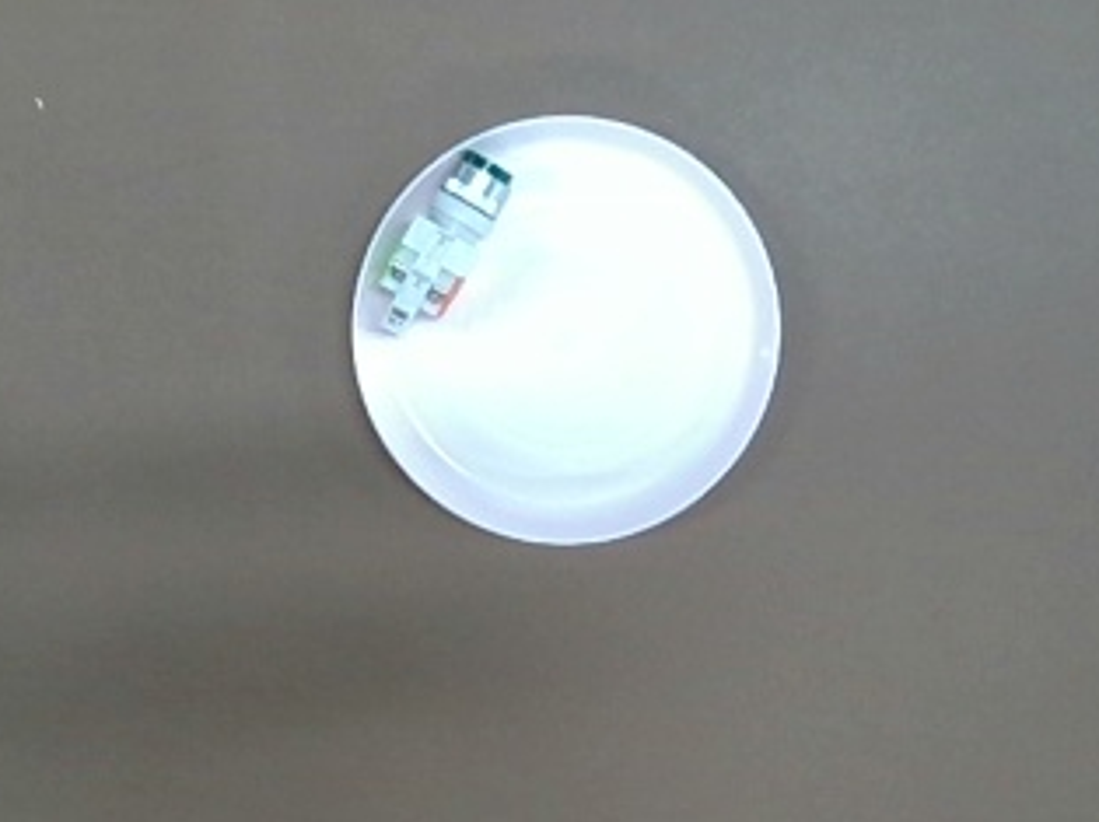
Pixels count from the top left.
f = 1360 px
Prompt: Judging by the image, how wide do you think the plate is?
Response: 19 cm

